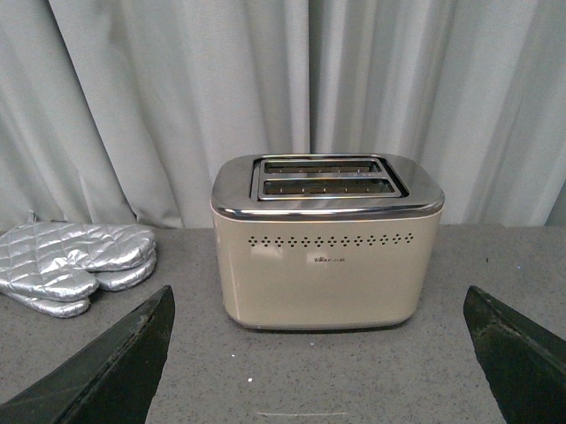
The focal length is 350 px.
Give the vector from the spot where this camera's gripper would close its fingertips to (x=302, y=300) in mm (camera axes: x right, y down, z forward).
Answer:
(13, 74, 300)

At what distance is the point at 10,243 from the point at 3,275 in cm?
8.0

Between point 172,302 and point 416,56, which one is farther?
point 416,56

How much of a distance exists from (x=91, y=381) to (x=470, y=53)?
0.622 meters

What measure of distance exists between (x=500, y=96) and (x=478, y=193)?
0.176m

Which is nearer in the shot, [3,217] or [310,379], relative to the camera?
[310,379]

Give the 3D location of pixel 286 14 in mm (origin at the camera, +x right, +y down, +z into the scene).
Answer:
(4, -274, 474)

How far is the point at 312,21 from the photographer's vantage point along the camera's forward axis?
49.2 cm

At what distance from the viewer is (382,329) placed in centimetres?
44.2

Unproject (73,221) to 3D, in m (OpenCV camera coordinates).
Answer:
(-0.382, 0.009, 0.638)

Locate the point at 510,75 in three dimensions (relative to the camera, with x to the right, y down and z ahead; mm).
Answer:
(335, -207, 513)

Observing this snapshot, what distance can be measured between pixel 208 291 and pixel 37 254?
261 mm

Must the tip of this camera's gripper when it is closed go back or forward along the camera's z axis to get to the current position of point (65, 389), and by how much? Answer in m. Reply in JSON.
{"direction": "back", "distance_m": 0.038}

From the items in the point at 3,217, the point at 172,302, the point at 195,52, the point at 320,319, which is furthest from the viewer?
the point at 3,217

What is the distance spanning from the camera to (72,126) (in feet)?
1.727

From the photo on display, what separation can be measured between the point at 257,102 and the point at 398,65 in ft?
0.713

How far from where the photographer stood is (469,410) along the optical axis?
1.160ft

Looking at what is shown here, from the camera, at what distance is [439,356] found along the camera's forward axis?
16.07 inches

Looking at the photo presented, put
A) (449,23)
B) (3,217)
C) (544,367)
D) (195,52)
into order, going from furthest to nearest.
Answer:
(3,217)
(449,23)
(195,52)
(544,367)

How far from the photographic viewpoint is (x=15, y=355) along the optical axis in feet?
1.352

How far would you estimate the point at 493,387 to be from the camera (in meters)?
0.087

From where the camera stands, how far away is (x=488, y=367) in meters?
0.089

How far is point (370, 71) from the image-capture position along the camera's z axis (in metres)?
0.558

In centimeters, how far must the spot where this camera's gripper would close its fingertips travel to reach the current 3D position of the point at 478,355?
4.7

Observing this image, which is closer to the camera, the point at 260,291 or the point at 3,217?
the point at 260,291

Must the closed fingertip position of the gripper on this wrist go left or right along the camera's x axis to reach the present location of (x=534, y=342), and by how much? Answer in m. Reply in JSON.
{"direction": "right", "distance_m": 0.046}

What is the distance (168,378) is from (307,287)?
18.2cm
